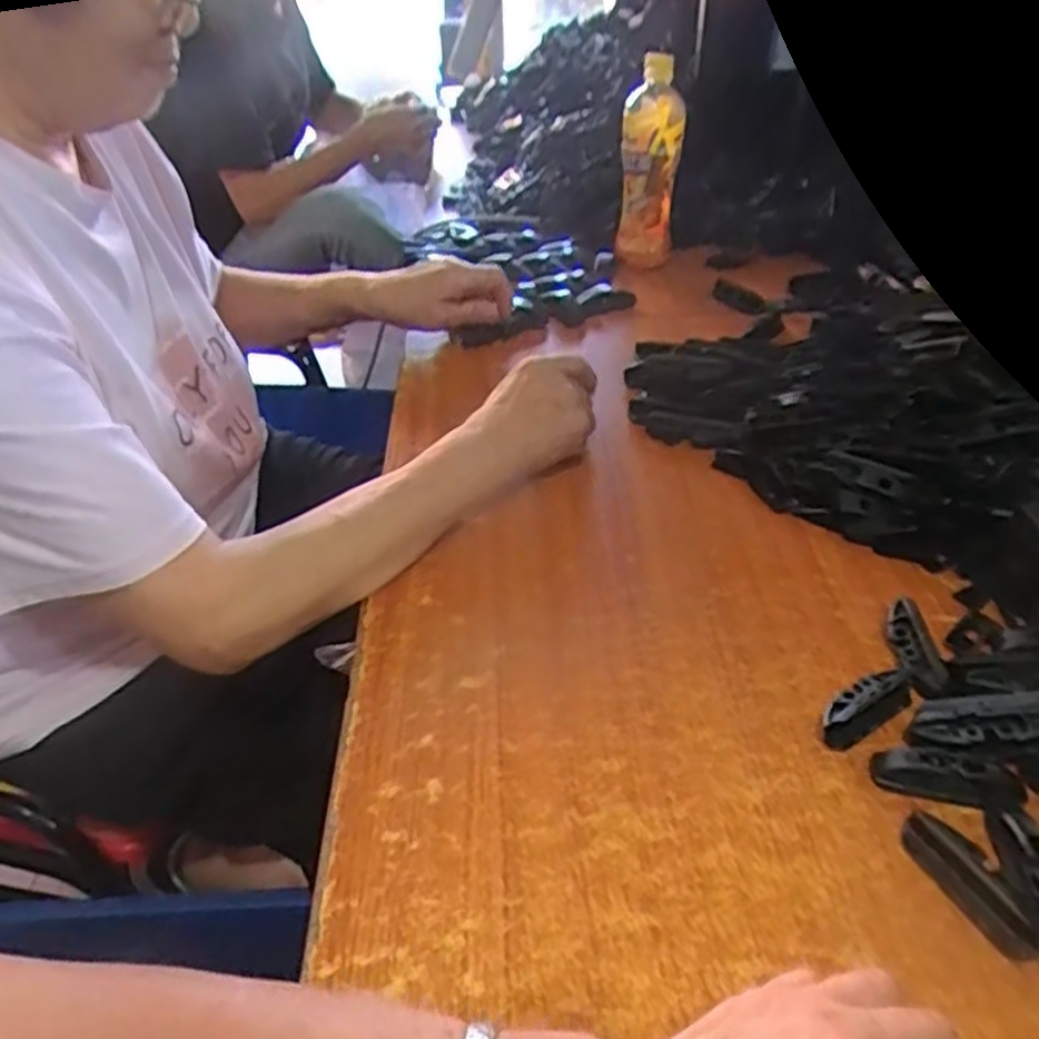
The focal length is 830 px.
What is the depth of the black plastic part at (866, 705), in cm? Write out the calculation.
Opposite edges: (821, 737), (908, 675)
Physical span ≈ 5.9 cm
Span in pixels = sqrt((908 - 821)^2 + (737 - 675)^2) = 107 px
Distance from the camera = focal length * physical span / span in pixels = 830 * 5.9 / 107 = 45.8 cm
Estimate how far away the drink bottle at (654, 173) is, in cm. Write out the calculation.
Opposite edges: (661, 51), (638, 266)
Physical span ≈ 24.4 cm
Span in pixels = sqrt((661 - 638)^2 + (266 - 51)^2) = 216 px
Distance from the camera = focal length * physical span / span in pixels = 830 * 24.4 / 216 = 93.8 cm
